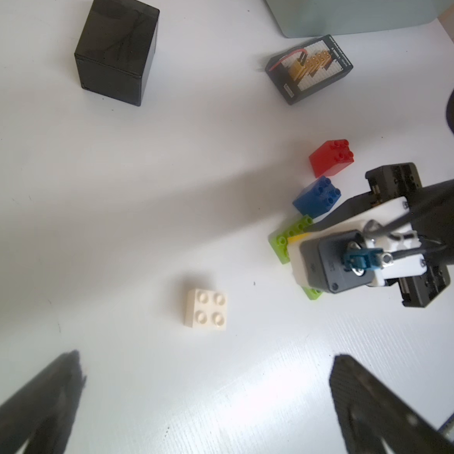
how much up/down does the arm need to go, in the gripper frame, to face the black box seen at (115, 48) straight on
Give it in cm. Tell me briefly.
A correction of 11.5 cm up.

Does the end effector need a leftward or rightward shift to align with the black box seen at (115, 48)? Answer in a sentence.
I'd say left.

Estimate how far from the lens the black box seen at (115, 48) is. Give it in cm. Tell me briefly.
About 27.1 cm.

